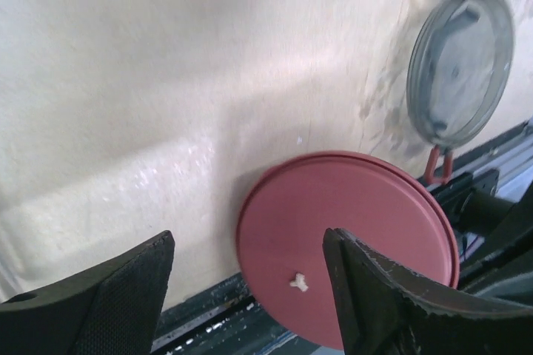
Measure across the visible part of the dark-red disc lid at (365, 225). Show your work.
Real size: about 13.6 cm
Edges: (250, 288), (428, 192)
Apparent size = sqrt((428 - 250)^2 + (288 - 192)^2) = 202 px
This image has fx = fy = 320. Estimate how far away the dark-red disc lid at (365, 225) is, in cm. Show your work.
Depth = focal length * real size / apparent size = 320 * 13.6 / 202 = 21.5 cm
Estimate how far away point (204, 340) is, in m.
0.268
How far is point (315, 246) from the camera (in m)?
0.209
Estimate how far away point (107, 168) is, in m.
0.185
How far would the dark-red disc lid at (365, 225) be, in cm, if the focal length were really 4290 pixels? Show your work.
Depth = focal length * real size / apparent size = 4290 * 13.6 / 202 = 288.8 cm
